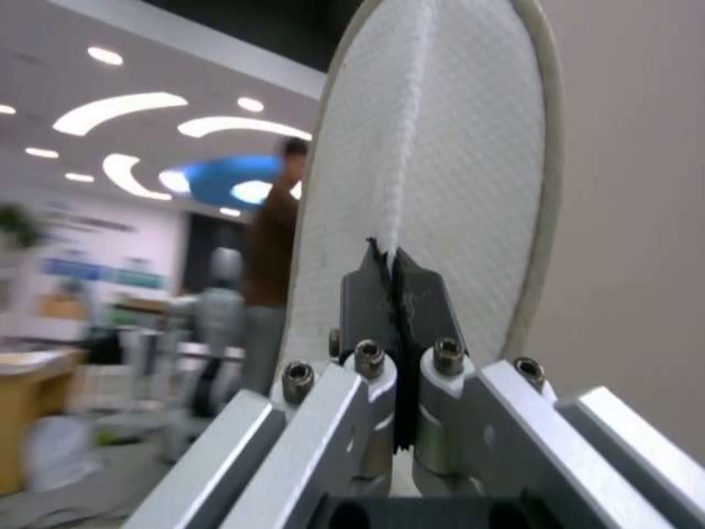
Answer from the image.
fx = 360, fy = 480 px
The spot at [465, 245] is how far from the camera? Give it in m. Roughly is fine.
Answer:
approx. 0.14 m
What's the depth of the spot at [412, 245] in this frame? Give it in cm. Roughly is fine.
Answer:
approx. 14 cm
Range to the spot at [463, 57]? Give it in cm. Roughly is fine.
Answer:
approx. 15 cm
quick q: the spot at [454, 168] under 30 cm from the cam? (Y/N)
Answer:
Y
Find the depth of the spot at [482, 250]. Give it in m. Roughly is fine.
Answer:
approx. 0.14 m
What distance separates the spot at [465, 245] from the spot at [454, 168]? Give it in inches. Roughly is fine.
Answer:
approx. 1 in
